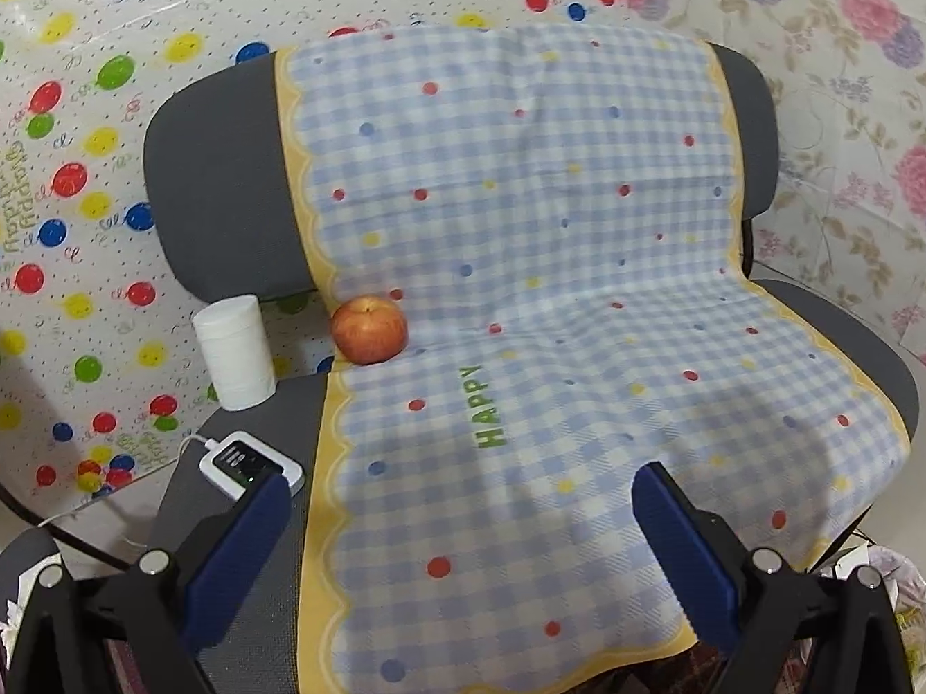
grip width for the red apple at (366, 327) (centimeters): 8
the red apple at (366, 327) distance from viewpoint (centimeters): 43
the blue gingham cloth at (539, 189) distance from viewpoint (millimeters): 438
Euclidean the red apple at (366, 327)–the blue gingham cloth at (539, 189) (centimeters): 24
